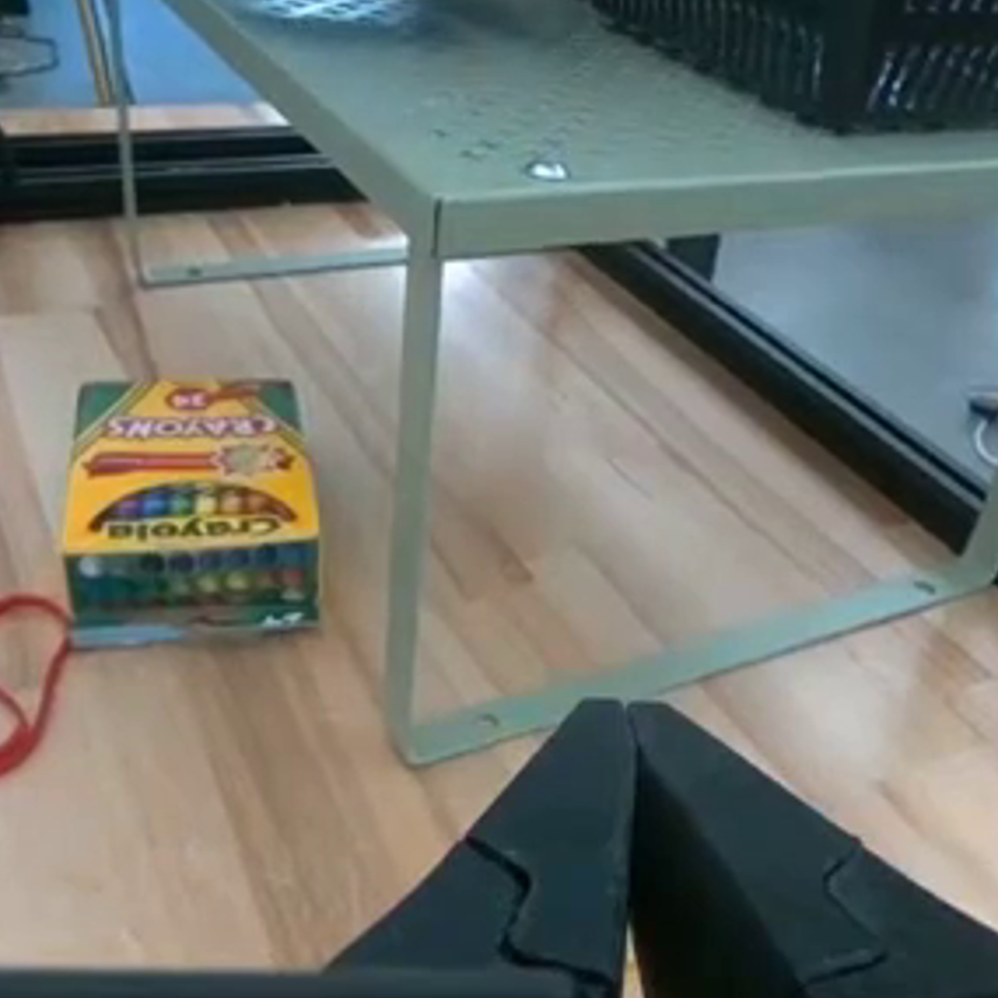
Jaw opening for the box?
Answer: 73 millimetres
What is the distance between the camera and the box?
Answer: 333 millimetres
